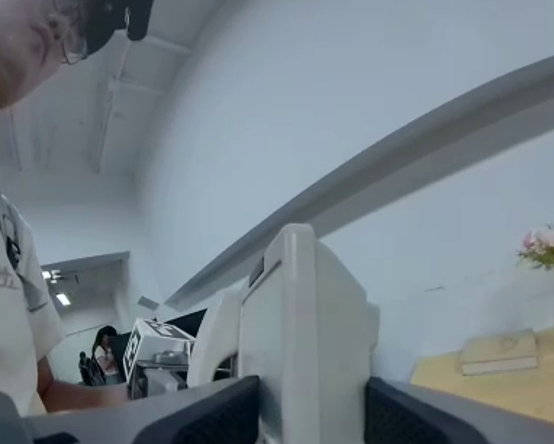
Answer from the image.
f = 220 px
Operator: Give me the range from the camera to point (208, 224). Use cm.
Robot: 135.1cm
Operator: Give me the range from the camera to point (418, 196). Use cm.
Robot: 67.7cm
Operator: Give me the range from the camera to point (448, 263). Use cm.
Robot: 58.6cm
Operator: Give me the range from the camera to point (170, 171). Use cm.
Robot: 181.2cm
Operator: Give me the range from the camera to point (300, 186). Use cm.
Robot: 83.7cm
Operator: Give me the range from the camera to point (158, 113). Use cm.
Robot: 212.6cm
